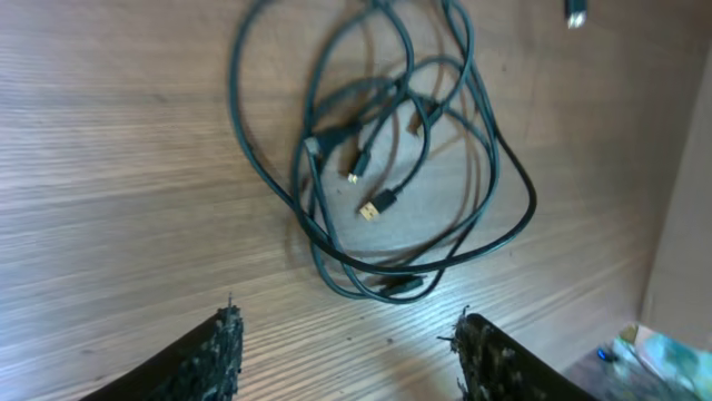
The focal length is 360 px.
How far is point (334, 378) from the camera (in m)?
0.346
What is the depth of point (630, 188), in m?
0.581
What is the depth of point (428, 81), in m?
0.320
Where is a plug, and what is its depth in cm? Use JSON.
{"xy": [374, 207], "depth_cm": 31.2}
